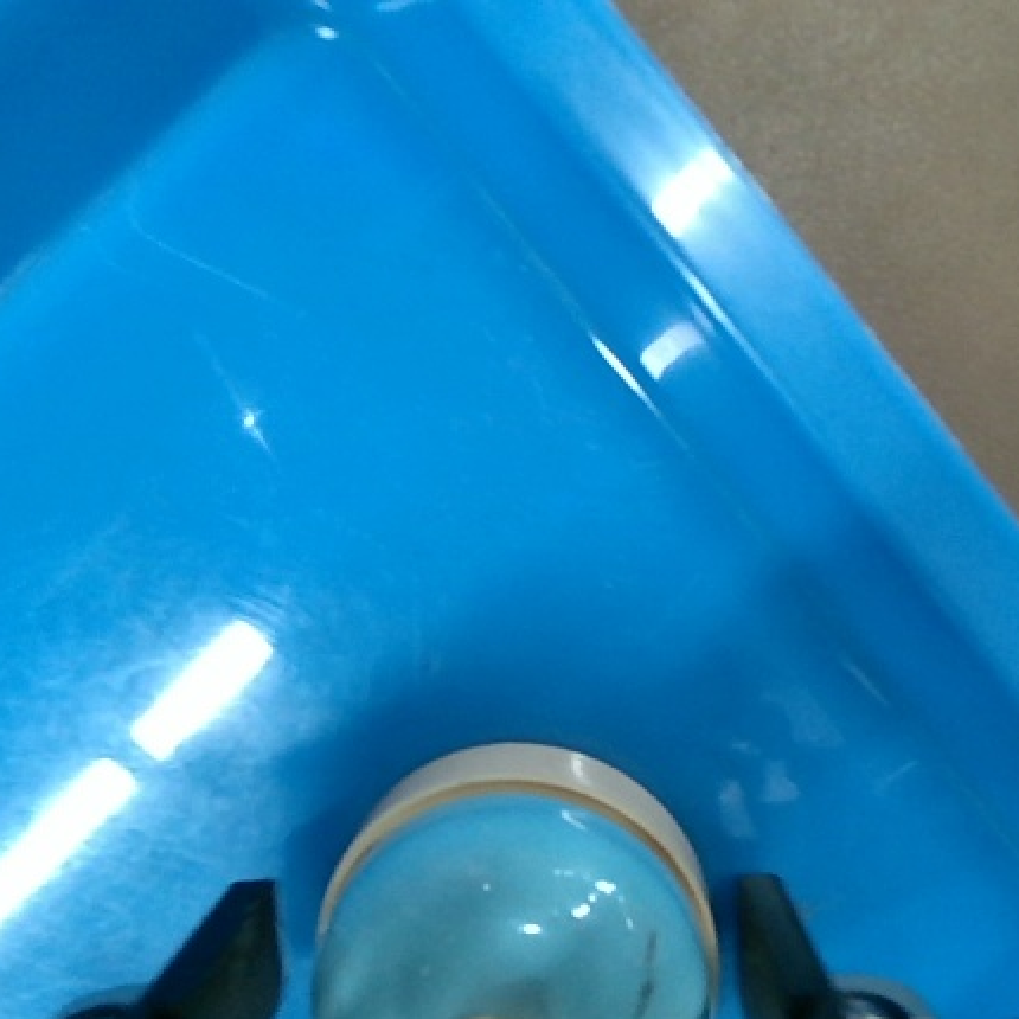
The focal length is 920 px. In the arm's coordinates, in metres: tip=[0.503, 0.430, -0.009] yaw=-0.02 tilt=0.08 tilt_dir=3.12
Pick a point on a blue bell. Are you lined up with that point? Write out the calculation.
Blue bell: pixel (515, 946)
Where the gripper would land: (506, 906)
Error right in the image ~ 0.008 m
Error up in the image ~ 0.016 m (measured in the arm's xy plane; from this camera angle, the point appears below the landing spot)
Image right, in the arm's axes = (cos(yaw), sin(yaw)) = (cos(-0.02), sin(-0.02)) = (1.000, -0.020)
Image up, in the arm's axes = (-sin(yaw), cos(yaw)) = (0.020, 1.000)
Move = error right * image right + error up * image up = 0.008 * (1.000, -0.020) + 0.016 * (0.020, 1.000) = (0.008, 0.016) m
New position = tip + move = (0.503, 0.430) + (0.008, 0.016) = (0.511, 0.446) m
Distance to move = sqrt(0.008**2 + 0.016**2) = 0.018 m
Lined up (within 0.02 m)? 0.018 < 0.02, so yes
